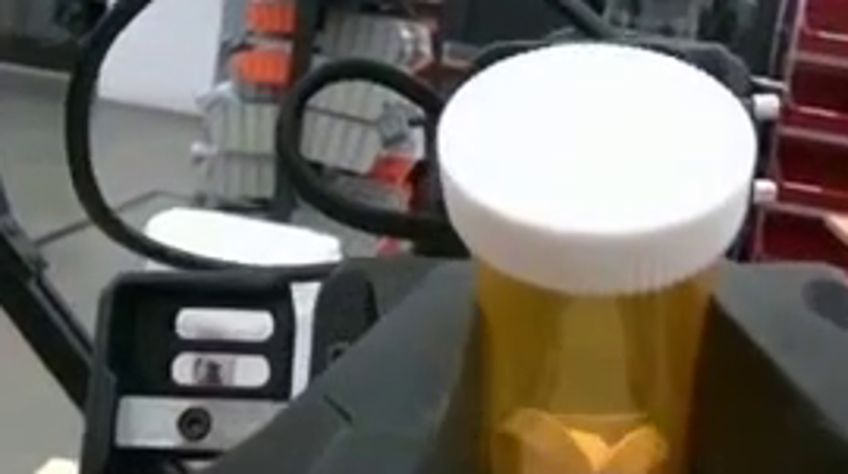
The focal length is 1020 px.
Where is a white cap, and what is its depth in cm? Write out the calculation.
Pixel: (595, 139)
Edge pixels: (441, 169), (752, 169)
Size in the image = 752 - 441 = 311 px
Physical size ≈ 2.5 cm
Distance from the camera = focal length × physical size / size in the image = 1020 × 2.5 / 311 = 8.2 cm
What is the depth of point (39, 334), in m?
0.523
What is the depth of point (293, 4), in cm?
257.8
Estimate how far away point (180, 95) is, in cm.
515.8
